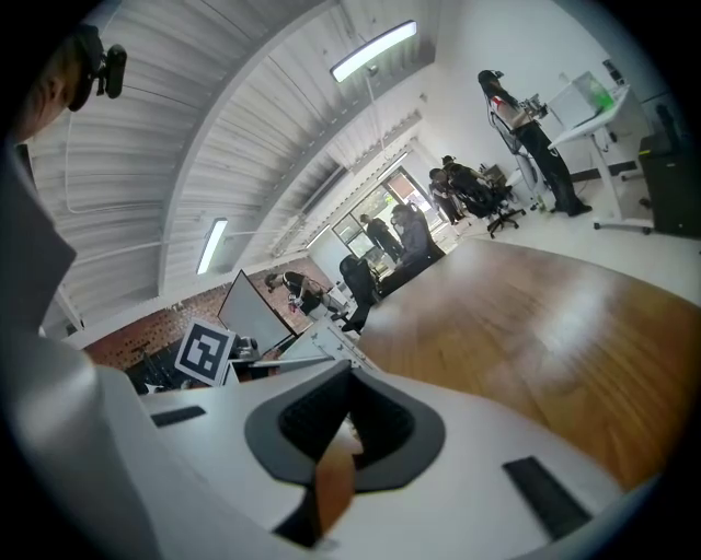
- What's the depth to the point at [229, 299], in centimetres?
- about 191.3 cm
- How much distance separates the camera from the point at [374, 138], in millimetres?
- about 3337 mm
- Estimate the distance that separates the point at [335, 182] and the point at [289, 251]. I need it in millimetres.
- about 2347 mm
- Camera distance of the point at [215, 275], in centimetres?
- about 316.0 cm
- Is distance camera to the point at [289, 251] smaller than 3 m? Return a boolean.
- false
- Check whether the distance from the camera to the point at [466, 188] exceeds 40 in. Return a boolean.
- true
